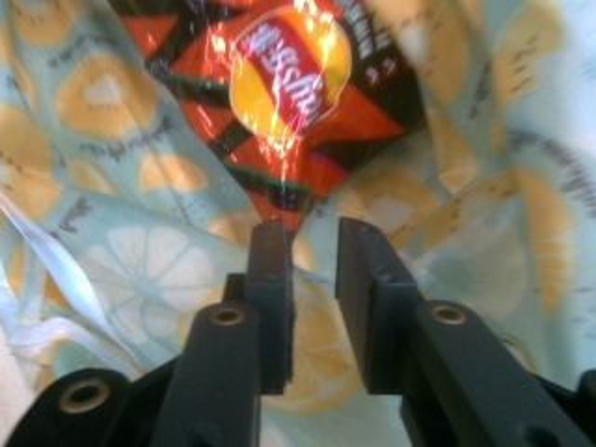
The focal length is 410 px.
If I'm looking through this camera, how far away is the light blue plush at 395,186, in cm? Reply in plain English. I can't see the light blue plush here.
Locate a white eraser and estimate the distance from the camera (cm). I'd need a view that shows the white eraser, and this one doesn't.
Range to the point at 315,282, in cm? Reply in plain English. It's 16.6 cm away.
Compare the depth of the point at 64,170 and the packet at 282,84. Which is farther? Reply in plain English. Probably the point at 64,170.
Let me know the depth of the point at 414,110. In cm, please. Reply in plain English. Around 15.6 cm.
